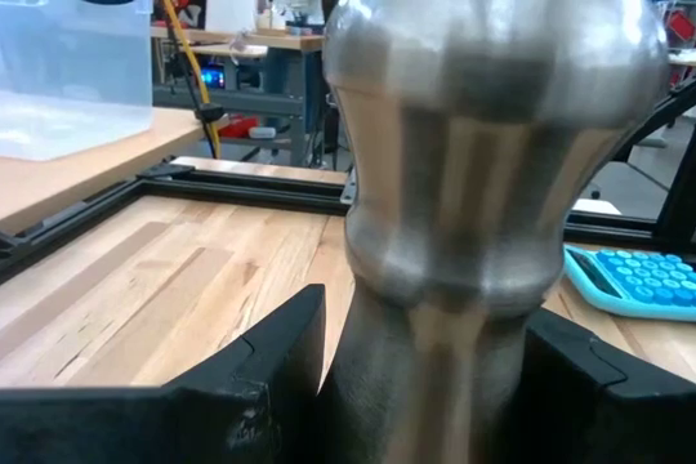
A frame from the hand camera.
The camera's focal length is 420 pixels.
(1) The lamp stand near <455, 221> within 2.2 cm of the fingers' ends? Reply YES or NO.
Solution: NO
